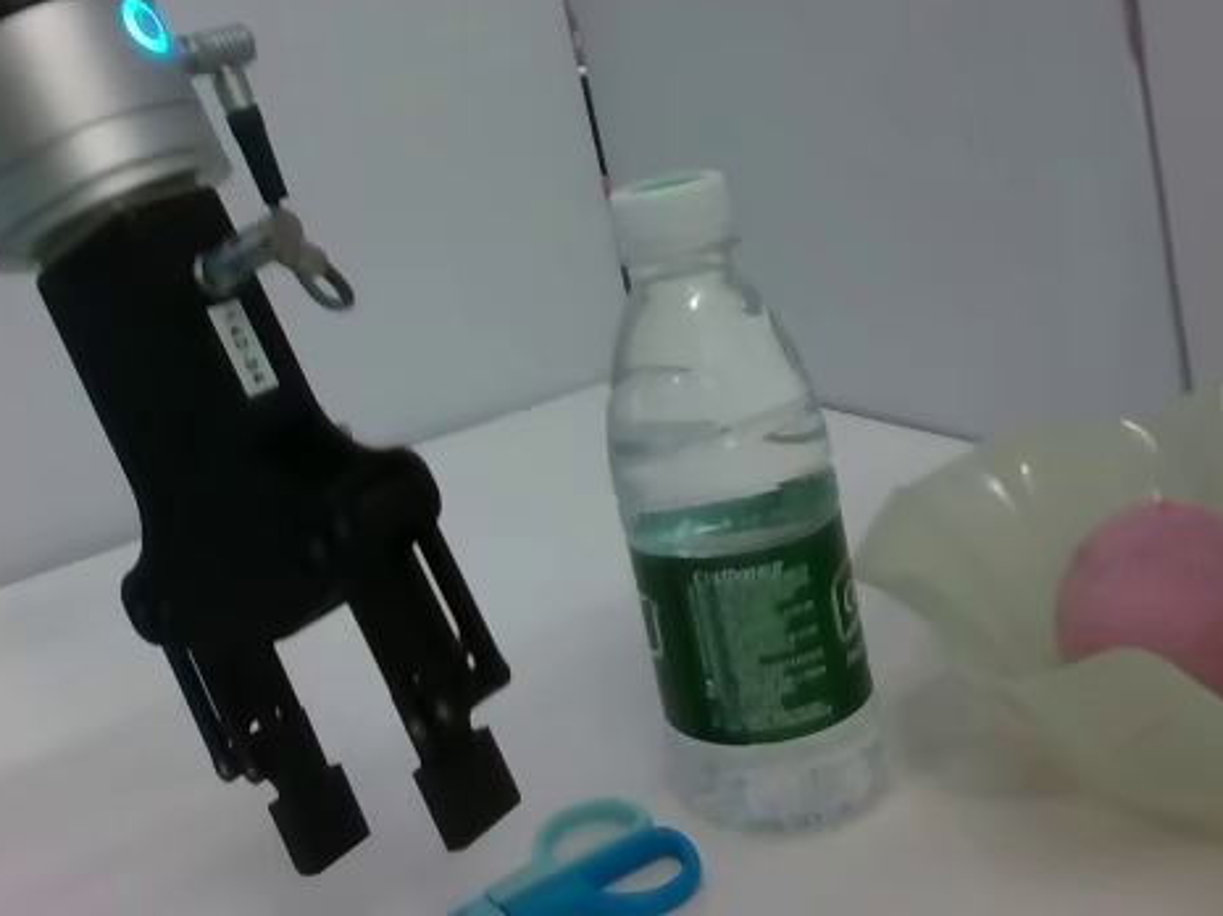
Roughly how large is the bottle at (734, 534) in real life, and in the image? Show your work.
Physical size ≈ 17.8 cm
Edges: (670, 178), (788, 831)
Size in pixels = √((788 - 670)² + (831 - 178)²) = 664 px
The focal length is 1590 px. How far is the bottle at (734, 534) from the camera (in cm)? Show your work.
Depth = focal length · physical size / size in pixels = 1590 · 17.8 / 664 = 42.6 cm
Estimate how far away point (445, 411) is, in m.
0.916
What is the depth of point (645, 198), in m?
0.413
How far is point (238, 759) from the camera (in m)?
0.372
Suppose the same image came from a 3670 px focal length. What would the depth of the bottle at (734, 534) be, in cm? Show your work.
Depth = focal length · physical size / size in pixels = 3670 · 17.8 / 664 = 98.4 cm
